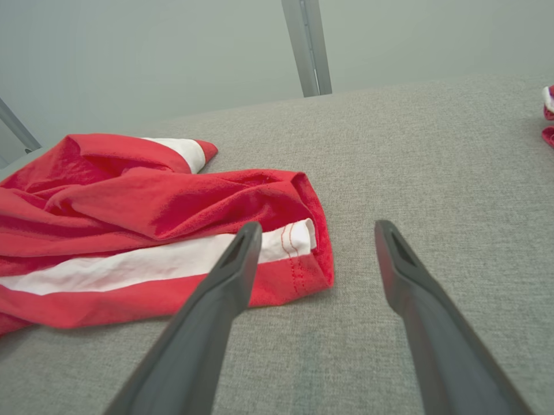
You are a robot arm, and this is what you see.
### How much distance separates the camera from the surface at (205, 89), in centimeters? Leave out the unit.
71.8

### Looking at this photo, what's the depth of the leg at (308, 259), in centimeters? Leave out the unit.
14.3

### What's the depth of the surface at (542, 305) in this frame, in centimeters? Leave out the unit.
12.1

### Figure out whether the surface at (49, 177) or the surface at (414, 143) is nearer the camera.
surface at (414, 143)

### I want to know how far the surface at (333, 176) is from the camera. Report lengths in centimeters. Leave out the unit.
22.5

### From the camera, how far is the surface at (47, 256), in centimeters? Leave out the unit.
20.4

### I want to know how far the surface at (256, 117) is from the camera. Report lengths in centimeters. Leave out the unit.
35.9

